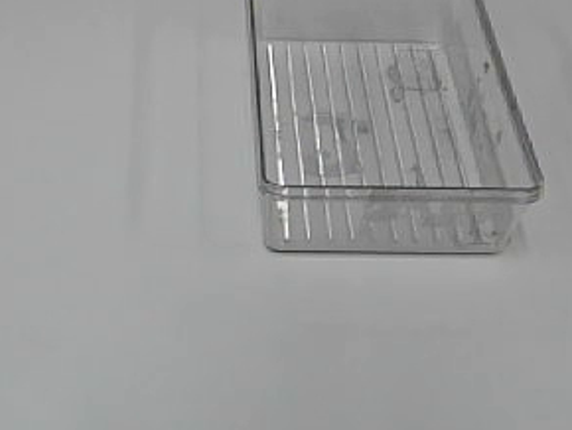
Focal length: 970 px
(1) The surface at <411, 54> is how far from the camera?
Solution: About 0.601 meters
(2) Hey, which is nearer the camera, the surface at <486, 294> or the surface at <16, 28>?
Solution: The surface at <486, 294>
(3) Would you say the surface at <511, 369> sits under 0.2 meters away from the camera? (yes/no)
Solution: No
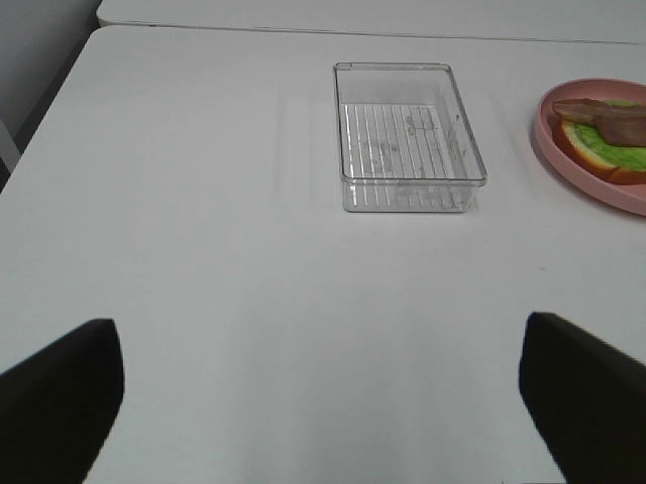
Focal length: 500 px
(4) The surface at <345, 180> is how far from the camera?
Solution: About 0.449 meters
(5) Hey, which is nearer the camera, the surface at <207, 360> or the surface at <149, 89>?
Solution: The surface at <207, 360>
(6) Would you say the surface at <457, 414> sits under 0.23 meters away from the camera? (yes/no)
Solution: No
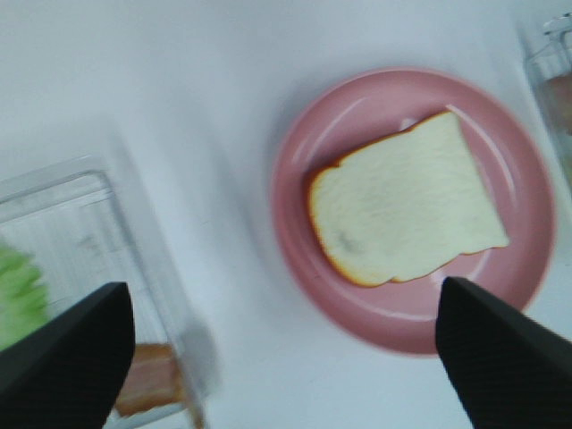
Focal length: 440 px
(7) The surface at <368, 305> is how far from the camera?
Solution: About 0.326 meters
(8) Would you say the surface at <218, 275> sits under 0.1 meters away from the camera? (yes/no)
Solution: No
